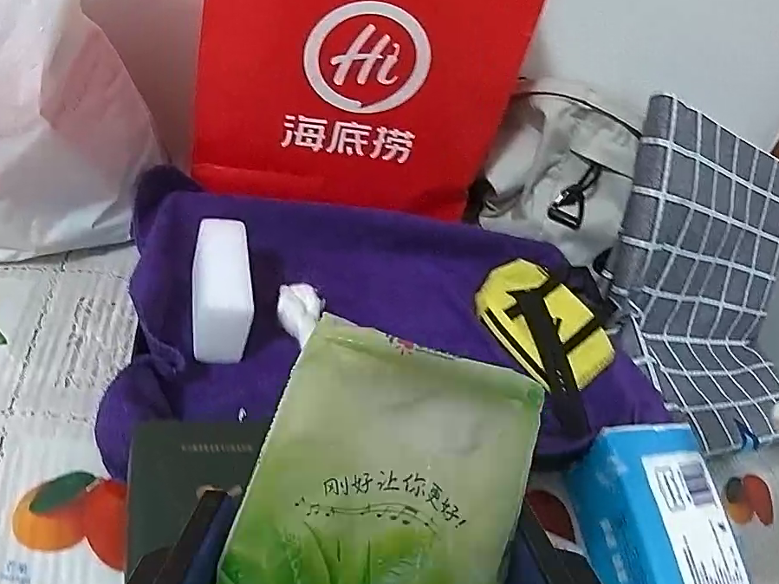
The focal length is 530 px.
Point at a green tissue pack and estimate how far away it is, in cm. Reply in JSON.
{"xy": [364, 556], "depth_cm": 9.6}
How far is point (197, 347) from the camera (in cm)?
30.6
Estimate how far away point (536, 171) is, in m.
0.418
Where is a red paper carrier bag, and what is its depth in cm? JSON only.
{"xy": [369, 28], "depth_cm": 29.9}
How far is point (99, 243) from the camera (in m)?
0.346
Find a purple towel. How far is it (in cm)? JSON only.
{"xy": [403, 275], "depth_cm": 41.5}
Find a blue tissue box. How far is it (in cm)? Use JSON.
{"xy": [648, 505], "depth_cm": 26.4}
